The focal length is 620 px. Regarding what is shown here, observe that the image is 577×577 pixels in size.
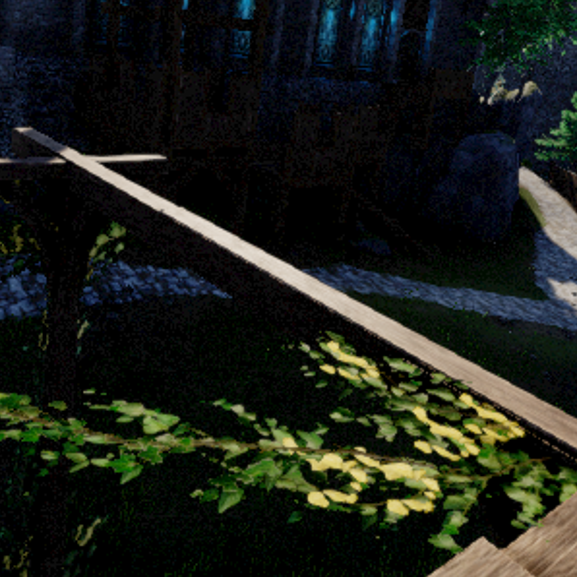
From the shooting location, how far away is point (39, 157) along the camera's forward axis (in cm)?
674

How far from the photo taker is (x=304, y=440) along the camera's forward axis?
7.96 ft

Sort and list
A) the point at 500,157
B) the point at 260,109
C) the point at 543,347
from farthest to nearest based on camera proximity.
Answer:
the point at 500,157 > the point at 260,109 > the point at 543,347

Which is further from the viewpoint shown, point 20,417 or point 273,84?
point 273,84

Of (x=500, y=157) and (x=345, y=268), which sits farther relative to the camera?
(x=500, y=157)

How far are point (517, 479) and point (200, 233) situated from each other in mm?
2948

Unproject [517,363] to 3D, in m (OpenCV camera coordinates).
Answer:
(7.13, 2.15, 20.29)

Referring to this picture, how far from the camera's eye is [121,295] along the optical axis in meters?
15.4

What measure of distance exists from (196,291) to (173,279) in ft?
2.50

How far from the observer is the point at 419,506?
2291 mm

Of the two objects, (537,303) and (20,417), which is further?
(537,303)

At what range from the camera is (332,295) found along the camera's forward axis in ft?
13.4

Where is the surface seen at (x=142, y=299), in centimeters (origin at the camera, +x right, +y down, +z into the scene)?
(-363, 18, 1554)

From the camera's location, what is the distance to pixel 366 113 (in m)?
25.8

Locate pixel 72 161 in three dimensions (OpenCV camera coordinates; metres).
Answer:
(-2.37, -1.40, 6.58)

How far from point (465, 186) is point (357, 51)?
31.1 ft

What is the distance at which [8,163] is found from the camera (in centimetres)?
633

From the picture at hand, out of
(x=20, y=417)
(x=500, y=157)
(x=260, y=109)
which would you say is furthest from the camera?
(x=500, y=157)

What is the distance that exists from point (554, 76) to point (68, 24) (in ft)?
168

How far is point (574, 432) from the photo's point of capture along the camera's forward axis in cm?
299

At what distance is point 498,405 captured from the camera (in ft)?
10.2

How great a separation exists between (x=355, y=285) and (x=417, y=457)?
6570mm

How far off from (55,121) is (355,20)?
15.5 metres
